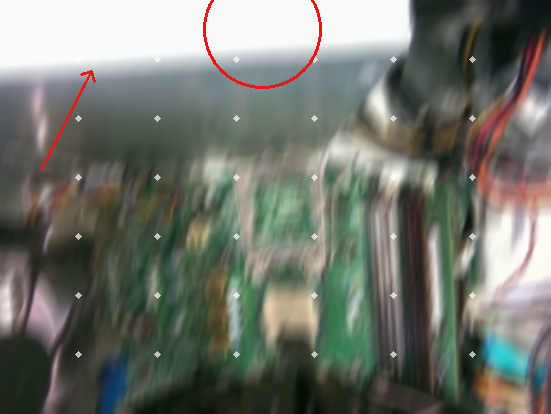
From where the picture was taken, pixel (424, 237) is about two hundred one millimetres away.
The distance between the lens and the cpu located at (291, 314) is two hundred four millimetres.
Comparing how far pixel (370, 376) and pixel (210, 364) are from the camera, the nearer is pixel (370, 376).
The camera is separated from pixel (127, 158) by one hundred seventy-five millimetres.
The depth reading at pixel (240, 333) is two hundred eight millimetres.
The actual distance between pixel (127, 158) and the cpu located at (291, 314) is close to one hundred twenty-seven millimetres.
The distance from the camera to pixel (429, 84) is two hundred twenty-one millimetres.
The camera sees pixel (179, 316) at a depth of two hundred three millimetres.
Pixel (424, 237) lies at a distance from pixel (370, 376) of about one hundred sixteen millimetres.
